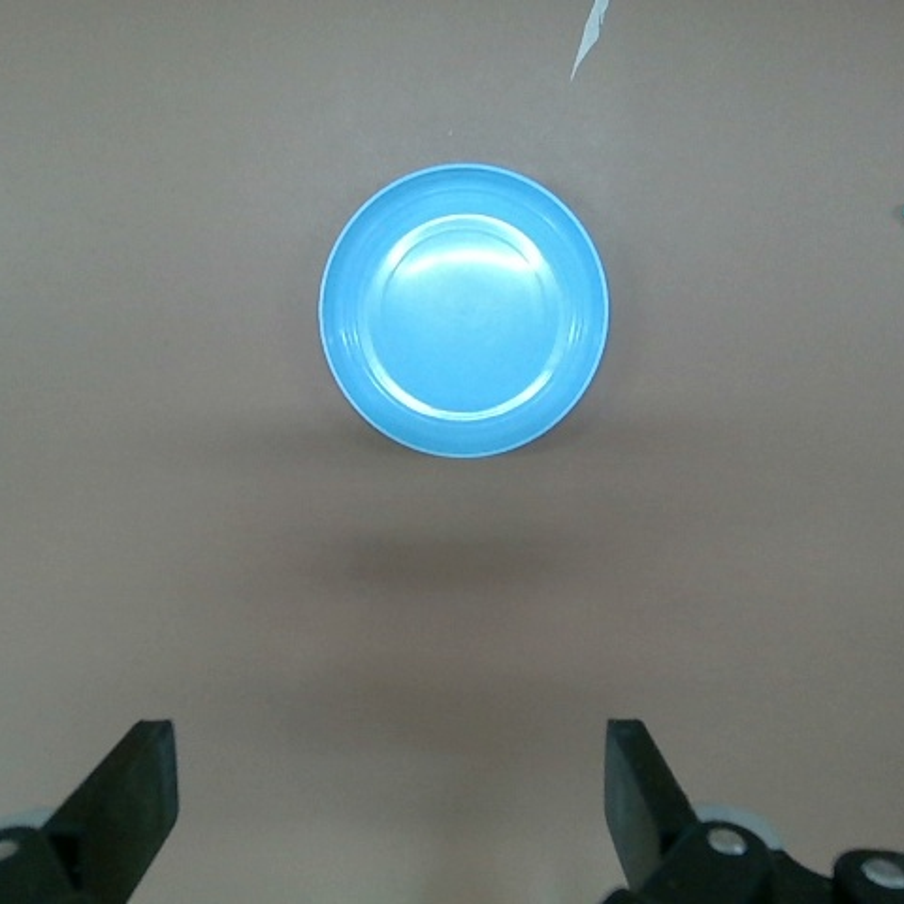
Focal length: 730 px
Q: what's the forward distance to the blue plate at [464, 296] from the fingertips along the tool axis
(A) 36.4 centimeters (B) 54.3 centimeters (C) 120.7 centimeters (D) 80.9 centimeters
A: A
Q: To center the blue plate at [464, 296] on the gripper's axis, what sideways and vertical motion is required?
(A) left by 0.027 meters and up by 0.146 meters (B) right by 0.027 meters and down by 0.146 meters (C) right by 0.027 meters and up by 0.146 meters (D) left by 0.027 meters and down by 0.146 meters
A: C
